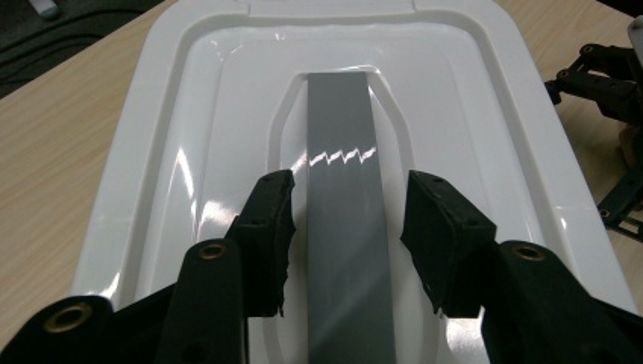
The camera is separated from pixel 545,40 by 32.9 centimeters.
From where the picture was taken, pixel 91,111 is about 29.5 centimeters away.
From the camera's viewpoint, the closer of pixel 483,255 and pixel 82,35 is pixel 483,255.
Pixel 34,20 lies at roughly 129.1 centimeters from the camera.
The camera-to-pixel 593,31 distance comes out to 33.3 centimeters.
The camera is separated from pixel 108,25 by 128.0 centimeters.
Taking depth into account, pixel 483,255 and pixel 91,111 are 33.9 centimeters apart.
